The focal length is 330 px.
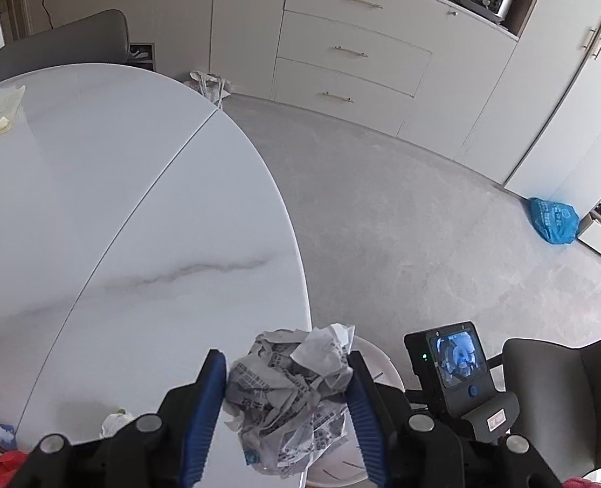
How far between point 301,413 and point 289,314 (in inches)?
7.57

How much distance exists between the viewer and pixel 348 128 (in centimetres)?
190.7

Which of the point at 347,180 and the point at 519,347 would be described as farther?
the point at 347,180

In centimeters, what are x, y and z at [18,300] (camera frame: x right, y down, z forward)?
(-28.0, 4.7, 23.9)

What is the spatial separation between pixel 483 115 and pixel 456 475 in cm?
201.1

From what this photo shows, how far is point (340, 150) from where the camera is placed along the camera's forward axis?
175.0 cm

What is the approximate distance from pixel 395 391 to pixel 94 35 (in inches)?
37.67

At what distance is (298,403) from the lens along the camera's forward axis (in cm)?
10.0

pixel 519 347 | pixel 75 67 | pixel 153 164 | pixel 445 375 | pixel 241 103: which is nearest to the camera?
pixel 445 375

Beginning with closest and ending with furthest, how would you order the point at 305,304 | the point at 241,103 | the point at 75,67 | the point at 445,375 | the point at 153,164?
the point at 445,375 → the point at 305,304 → the point at 153,164 → the point at 75,67 → the point at 241,103

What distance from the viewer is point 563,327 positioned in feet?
4.434

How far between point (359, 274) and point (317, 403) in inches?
46.98

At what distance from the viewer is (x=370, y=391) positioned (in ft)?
0.291

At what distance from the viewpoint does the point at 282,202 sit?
1.226 feet

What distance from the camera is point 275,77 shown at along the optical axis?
1775 mm

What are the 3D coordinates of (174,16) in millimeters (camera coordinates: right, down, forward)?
(-701, -1367, 1509)

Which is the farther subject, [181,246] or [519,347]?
[519,347]

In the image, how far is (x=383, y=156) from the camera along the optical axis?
5.910ft

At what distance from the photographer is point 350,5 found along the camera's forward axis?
1.342 metres

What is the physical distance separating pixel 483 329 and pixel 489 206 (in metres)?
0.876

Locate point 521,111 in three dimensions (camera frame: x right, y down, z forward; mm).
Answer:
(1254, -794, 1474)

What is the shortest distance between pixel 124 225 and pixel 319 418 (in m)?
0.299

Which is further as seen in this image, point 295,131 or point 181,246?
point 295,131
